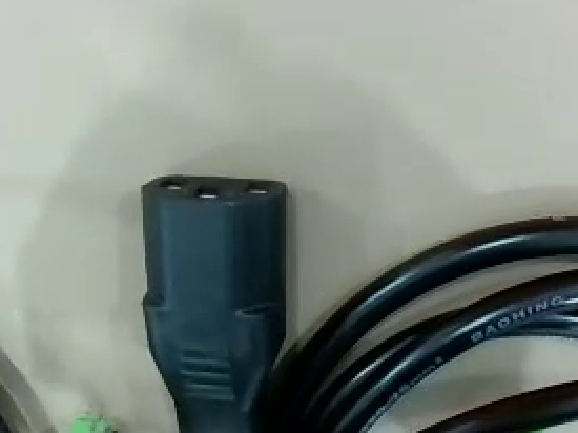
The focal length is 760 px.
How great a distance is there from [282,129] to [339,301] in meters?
0.033

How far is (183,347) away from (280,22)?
0.054 meters

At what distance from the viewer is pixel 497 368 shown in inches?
5.51

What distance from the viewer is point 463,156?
0.125 metres

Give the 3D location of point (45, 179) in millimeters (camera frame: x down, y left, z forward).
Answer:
(-7, 42, 129)

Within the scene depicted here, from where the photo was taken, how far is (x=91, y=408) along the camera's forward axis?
0.147 m

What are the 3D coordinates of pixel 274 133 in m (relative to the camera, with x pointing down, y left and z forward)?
(-0.014, 0.002, 0.124)

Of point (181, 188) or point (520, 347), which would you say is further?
point (520, 347)

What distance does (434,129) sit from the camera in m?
0.123

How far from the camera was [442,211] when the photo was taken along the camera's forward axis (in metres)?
0.129

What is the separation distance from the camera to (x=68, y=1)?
117 millimetres

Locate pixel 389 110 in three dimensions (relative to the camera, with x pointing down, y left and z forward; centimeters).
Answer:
(-1.7, -1.6, 12.2)

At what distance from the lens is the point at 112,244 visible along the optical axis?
13.3 cm

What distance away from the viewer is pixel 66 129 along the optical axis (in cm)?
12.5

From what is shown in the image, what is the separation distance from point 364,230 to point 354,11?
0.122 ft

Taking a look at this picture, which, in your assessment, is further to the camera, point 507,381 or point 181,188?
point 507,381

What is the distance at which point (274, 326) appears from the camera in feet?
0.408

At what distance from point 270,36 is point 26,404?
0.089 metres

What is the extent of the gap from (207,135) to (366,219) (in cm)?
3.0

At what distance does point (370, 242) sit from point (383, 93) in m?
0.026

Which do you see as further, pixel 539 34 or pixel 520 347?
pixel 520 347
